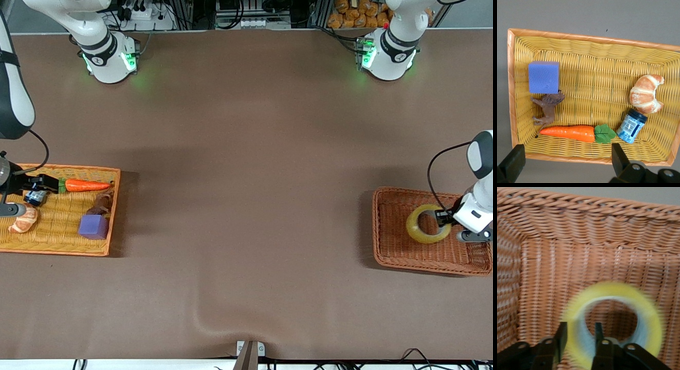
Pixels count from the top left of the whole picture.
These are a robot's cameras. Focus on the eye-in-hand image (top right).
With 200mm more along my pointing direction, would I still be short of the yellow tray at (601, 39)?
No

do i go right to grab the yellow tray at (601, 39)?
Yes

